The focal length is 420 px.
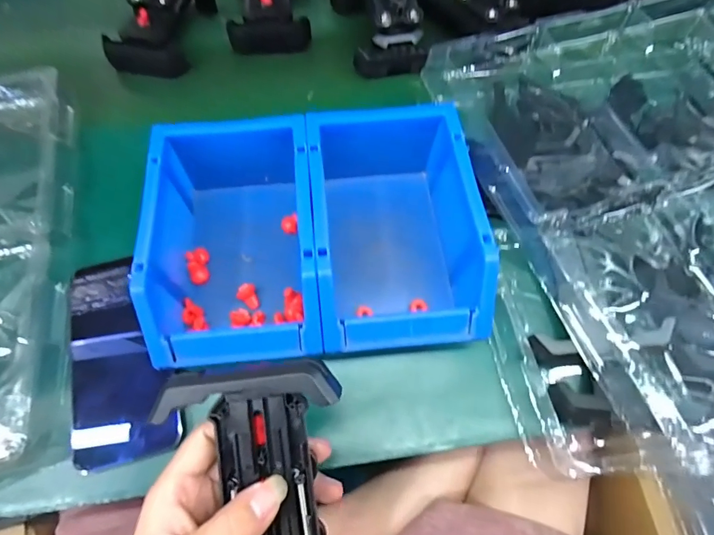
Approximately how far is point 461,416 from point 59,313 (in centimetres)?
32.4

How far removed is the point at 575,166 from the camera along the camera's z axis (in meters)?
0.350

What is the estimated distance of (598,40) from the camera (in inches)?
16.49

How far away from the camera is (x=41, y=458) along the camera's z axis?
0.285 metres

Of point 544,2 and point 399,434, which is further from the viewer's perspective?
point 544,2

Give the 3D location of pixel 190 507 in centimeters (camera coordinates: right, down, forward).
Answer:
(-8.9, 12.8, 22.4)

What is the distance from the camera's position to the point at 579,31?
1.326ft

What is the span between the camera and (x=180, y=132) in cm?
32.6

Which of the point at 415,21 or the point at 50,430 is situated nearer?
the point at 50,430

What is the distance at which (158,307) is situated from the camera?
0.286m

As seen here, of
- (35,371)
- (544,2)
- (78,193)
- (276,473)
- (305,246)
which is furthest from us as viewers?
(544,2)

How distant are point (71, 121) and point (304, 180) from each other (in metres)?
0.287

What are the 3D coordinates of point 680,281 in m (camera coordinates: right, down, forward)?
(0.236, 0.009, 0.322)

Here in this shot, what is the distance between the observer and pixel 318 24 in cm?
49.5

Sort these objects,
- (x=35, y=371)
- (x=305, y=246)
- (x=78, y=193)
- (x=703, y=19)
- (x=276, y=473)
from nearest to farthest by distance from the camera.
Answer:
(x=276, y=473) → (x=305, y=246) → (x=35, y=371) → (x=78, y=193) → (x=703, y=19)

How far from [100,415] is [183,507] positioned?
13.5 centimetres

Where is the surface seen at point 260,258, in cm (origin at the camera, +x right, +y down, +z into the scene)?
(-8.5, -0.8, 36.3)

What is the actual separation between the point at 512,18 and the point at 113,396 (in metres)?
0.529

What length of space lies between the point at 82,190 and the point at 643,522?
0.647m

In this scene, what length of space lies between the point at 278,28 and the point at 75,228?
0.304 metres

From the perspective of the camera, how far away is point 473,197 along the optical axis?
303mm

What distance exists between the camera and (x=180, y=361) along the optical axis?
0.289 m

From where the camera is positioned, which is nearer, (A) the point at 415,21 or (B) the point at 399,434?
(B) the point at 399,434
